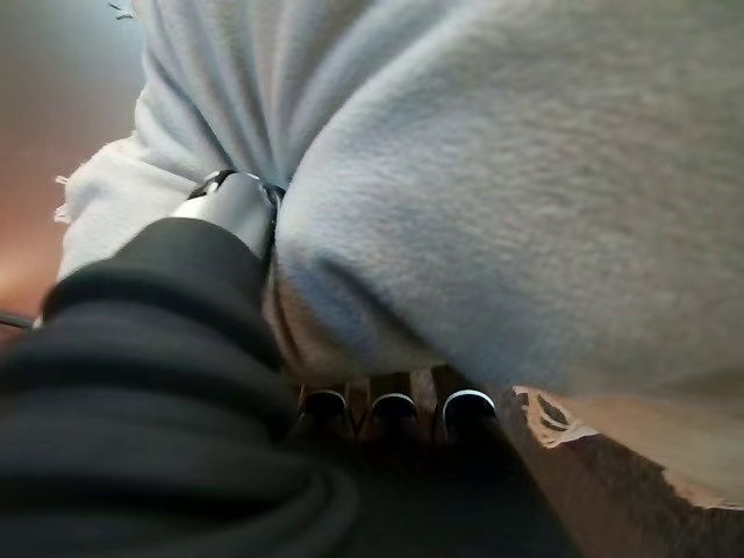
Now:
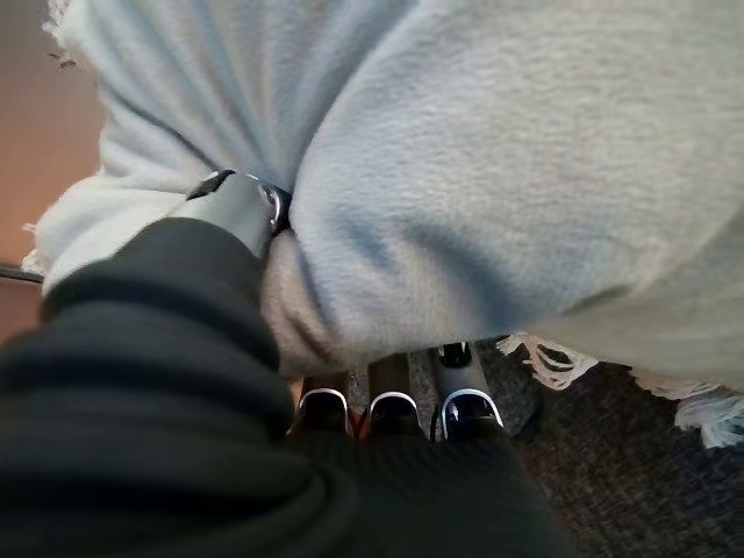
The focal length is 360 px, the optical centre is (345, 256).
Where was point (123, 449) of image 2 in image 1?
on the gripper
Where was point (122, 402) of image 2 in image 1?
on the gripper
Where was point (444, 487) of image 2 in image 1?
on the gripper
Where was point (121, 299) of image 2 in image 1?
on the gripper
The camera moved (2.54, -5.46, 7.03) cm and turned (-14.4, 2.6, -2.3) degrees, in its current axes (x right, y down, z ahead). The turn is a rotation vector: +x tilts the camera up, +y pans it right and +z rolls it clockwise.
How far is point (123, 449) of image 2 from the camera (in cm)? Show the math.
Same point in image 1: it moves with the camera, so can't triangulate
Depth by eye ≈ 4.2 cm
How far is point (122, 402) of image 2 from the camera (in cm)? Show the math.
Same point in image 1: it moves with the camera, so can't triangulate
Depth by eye ≈ 4.5 cm
